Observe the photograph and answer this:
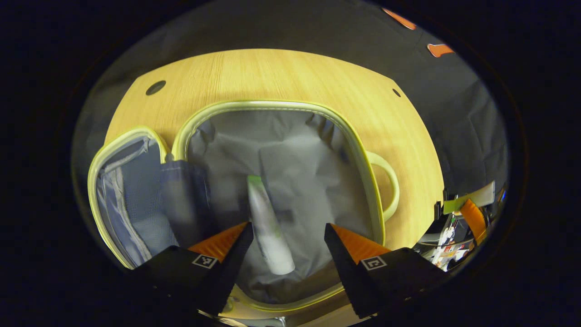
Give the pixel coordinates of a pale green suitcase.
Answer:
(360, 151)

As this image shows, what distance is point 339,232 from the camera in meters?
0.114

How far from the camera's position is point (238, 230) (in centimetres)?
11.9
